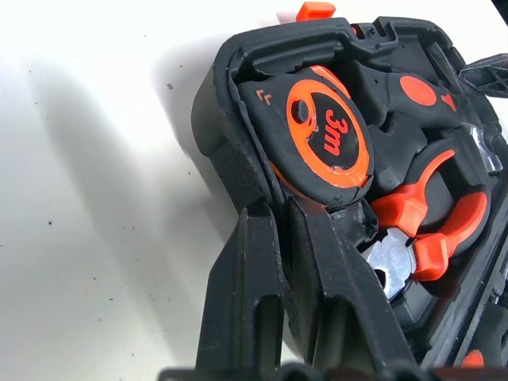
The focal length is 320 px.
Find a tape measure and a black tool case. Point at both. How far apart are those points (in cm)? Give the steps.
Tape measure: pixel (305, 118), depth ≈ 10.9 cm
Black tool case: pixel (267, 263), depth ≈ 6.6 cm
Gap in the image plane ≈ 4.3 cm
Depth gap = 10.9 − 6.6 = 4.3 cm
Distance = √(gap in the image plane² + depth gap²) = √(4.3² + 4.3²) = 6.1 cm
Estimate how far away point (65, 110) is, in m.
0.107
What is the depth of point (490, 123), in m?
0.204
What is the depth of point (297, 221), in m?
0.083
